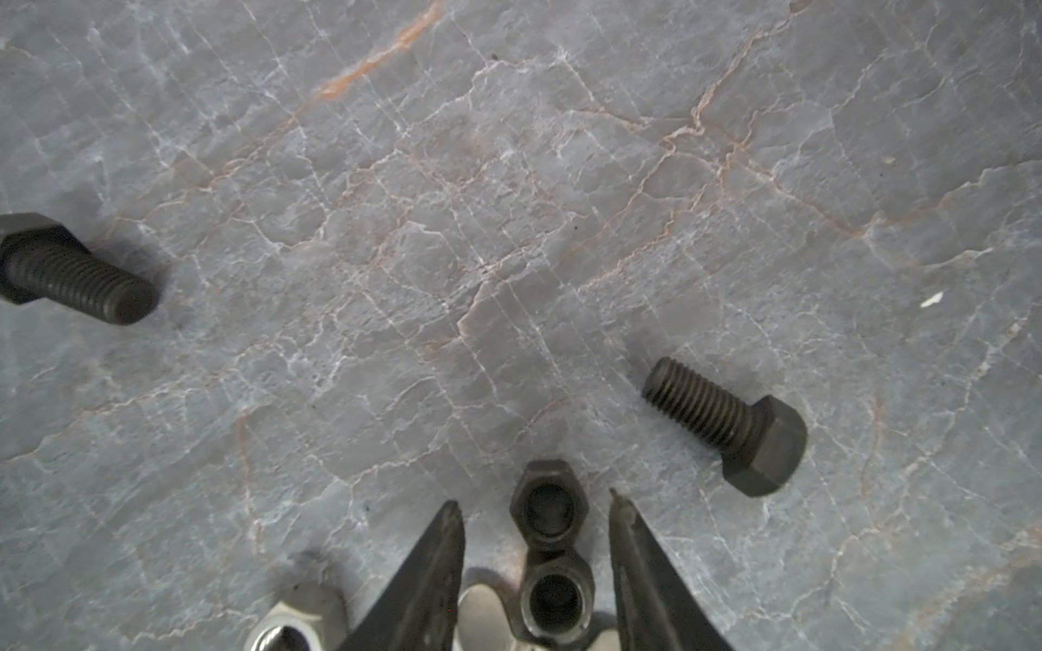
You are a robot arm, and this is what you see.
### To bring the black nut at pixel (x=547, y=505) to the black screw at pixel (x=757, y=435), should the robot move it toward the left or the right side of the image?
right

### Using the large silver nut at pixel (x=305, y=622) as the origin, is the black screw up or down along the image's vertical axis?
up

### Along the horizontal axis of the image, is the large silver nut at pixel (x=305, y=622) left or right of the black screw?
left

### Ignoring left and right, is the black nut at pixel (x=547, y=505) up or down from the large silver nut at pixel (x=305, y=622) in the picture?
up

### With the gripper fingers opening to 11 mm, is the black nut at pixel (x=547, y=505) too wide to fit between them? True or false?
true

